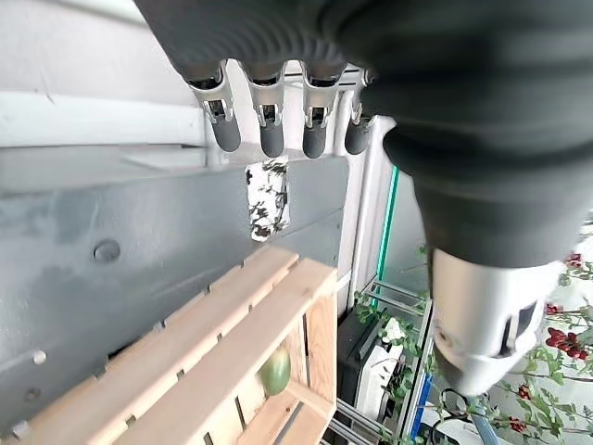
I need to know: is the spot at pixel 256,429 nearer the camera than the spot at pixel 52,344 is?
(1) Yes
(2) No
(2)
Which object, the spot at pixel 199,302 or the spot at pixel 17,286, has more distance to the camera?
(1) the spot at pixel 17,286
(2) the spot at pixel 199,302
(2)
Guess how far the spot at pixel 77,217 is from the lens.
(1) 17.6cm
(2) 25.4cm
(3) 36.7cm
(2)
Work out how far the spot at pixel 89,63 is from the camera's viewpoint.
(1) 110.8cm
(2) 57.3cm
(2)
Give me the depth of the spot at pixel 469,286.
(1) 3.8cm
(2) 6.7cm
(3) 21.1cm
(4) 11.9cm
(2)
Please determine how far apart the spot at pixel 469,286 and the spot at pixel 256,429 are.
(1) 35.9cm
(2) 22.6cm
(3) 57.1cm
(3)
Calculate the distance from the spot at pixel 89,63 to the spot at pixel 199,302.
(1) 167.2cm
(2) 79.9cm
(3) 115.6cm
(4) 55.3cm
(4)
